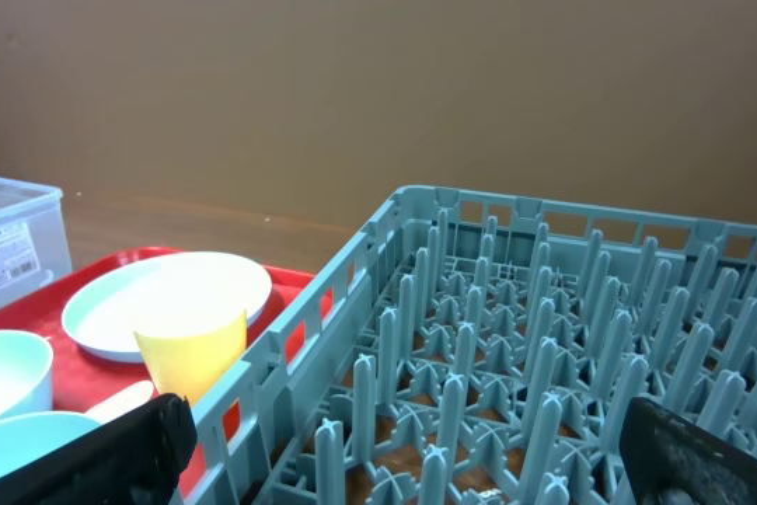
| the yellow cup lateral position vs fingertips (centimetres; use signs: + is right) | -15.0 |
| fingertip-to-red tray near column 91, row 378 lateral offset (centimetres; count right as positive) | -24.9 |
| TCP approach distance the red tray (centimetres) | 20.9 |
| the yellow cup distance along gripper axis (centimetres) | 19.3 |
